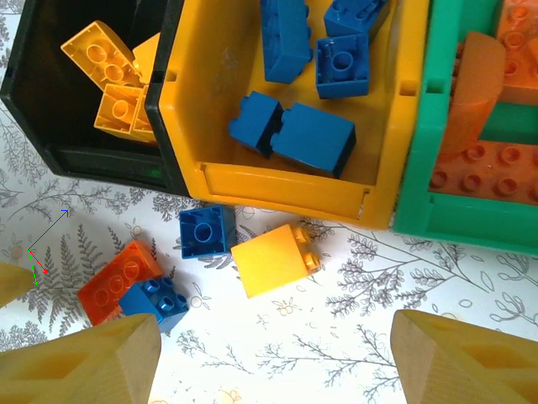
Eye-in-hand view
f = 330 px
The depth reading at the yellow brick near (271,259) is nineteen centimetres.
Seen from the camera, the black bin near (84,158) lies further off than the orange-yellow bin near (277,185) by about four centimetres.
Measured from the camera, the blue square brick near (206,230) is twenty-two centimetres away.
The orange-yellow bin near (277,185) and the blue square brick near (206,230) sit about seven centimetres from each other.
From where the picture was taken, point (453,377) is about six centimetres away.
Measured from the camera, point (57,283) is twenty-seven centimetres away.
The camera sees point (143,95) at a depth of twenty-one centimetres.
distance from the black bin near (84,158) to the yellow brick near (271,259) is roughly fifteen centimetres
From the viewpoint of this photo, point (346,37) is twenty centimetres away.
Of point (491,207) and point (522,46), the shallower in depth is point (491,207).
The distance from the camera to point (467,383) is six centimetres.
